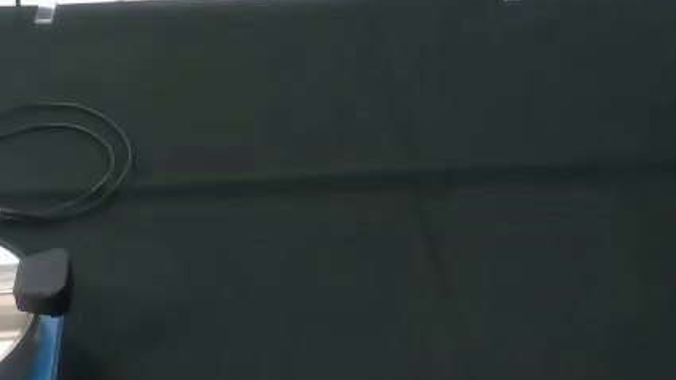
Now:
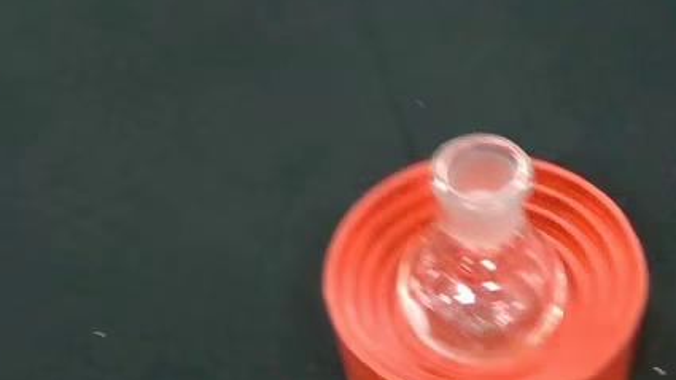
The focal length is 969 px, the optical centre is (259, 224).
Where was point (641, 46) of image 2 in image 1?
[627, 370]
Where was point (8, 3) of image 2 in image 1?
[212, 255]
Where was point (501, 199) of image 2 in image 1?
out of view
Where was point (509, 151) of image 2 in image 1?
out of view
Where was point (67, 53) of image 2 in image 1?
[252, 296]
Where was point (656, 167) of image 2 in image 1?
out of view
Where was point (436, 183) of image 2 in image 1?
out of view
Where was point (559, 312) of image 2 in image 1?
out of view
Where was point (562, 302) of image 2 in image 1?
out of view
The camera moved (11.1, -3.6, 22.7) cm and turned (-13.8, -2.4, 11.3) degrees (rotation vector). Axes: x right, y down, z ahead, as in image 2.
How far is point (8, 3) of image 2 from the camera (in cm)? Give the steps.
In image 1: (212, 255)
Lens distortion: small
Corrected for the turn = (212, 255) rotated by (13.8, 2.4, -11.3) degrees = (236, 25)
Parallax in x = 236 − 8 = 228 px
Pixels from centre = 236 − 259 = -23 px
Depth = (focal length × move right − pixels from centre × move ahead) / parallax = (969 × 11.1 − (-23) × 22.7) / 228 = (10755.9 − (-522.1)) / 228 = 11278 / 228 = 49.5 cm
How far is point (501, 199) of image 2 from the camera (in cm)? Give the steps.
In image 1: out of view, so can't triangulate
Depth ≈ 25.9 cm
